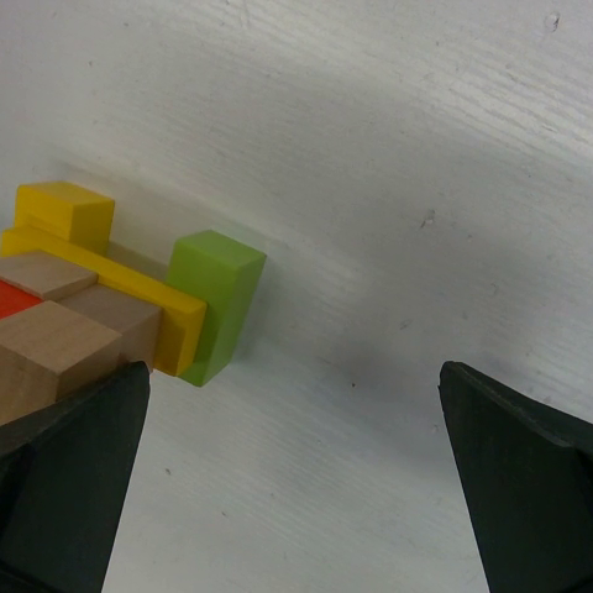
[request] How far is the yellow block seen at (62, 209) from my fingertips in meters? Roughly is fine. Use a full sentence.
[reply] The yellow block seen at (62, 209) is located 0.10 m from the end effector's fingertips.
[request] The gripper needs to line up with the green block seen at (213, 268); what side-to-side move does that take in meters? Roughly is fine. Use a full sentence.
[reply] The side-to-side move that centers the gripper on the green block seen at (213, 268) is 0.03 m to the left.
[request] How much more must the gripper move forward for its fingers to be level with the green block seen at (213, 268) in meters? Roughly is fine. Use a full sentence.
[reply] Only counting the approach direction, the green block seen at (213, 268) is forward of the fingertip plane by 0.03 m.
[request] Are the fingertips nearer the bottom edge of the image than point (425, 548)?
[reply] No.
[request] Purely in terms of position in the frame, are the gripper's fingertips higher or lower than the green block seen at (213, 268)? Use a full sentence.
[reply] In the frame, the gripper's fingertips appear lower than the green block seen at (213, 268).
